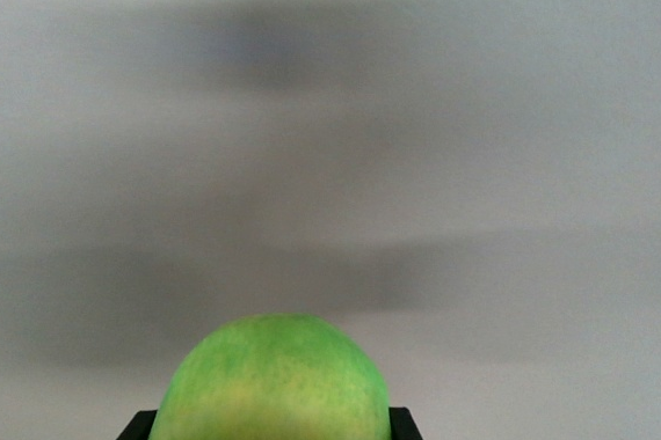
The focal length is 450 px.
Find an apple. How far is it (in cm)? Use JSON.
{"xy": [270, 435], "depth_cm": 11.5}
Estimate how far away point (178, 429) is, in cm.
12.0
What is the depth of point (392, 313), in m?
0.235
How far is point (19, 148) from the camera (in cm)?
20.3
